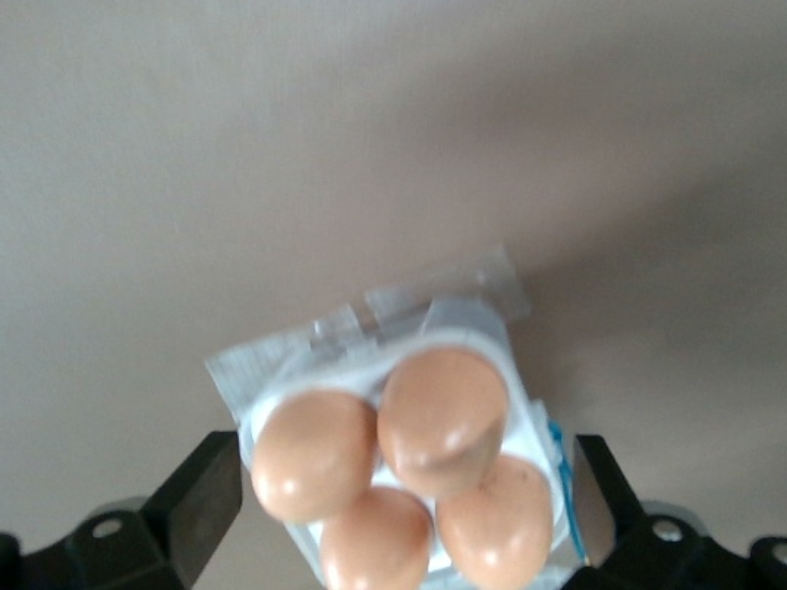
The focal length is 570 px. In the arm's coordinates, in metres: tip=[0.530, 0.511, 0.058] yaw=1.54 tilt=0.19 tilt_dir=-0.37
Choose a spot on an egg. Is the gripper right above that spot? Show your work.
Egg: pixel (317, 442)
Where the gripper would land: (412, 440)
Error right in the image ≈ -0.034 m
Error up in the image ≈ -0.012 m
Image right, in the arm's axes = (cos(yaw), sin(yaw)) = (cos(1.54), sin(1.54)) = (0.031, 1.000)
Image up, in the arm's axes = (-sin(yaw), cos(yaw)) = (-1.000, 0.031)
Move = error right × image right + error up × image up = -0.034 × (0.031, 1.000) + (-0.012) × (-1.000, 0.031) = (0.011, -0.034) m
Goal = tip + move = (0.530, 0.511) + (0.011, -0.034) = (0.541, 0.477) m
Length of the move = √(0.011² + (-0.034)²) = 0.036 m
Lined up (within 0.02 m)? 0.036 ≥ 0.02, so no
